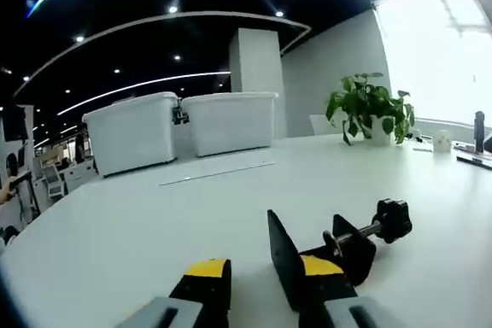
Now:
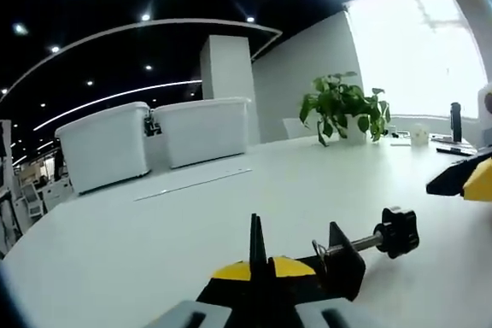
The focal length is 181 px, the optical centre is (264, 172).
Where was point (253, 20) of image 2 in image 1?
[282, 14]
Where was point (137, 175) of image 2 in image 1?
[162, 161]
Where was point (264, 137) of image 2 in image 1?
[290, 132]
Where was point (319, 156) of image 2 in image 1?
[342, 155]
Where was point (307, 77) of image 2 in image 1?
[335, 74]
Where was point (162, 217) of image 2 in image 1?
[186, 201]
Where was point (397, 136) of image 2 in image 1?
[421, 140]
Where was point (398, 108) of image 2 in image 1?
[424, 112]
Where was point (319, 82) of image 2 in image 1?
[347, 81]
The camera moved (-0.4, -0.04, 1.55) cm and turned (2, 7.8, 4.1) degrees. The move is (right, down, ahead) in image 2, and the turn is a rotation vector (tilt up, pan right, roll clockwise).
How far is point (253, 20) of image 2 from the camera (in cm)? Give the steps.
Same point in image 1: (282, 14)
Lens distortion: too large to triangulate
Depth ≈ 228.8 cm
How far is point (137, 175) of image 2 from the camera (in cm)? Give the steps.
Same point in image 1: (162, 161)
Lens distortion: too large to triangulate
Depth ≈ 56.2 cm
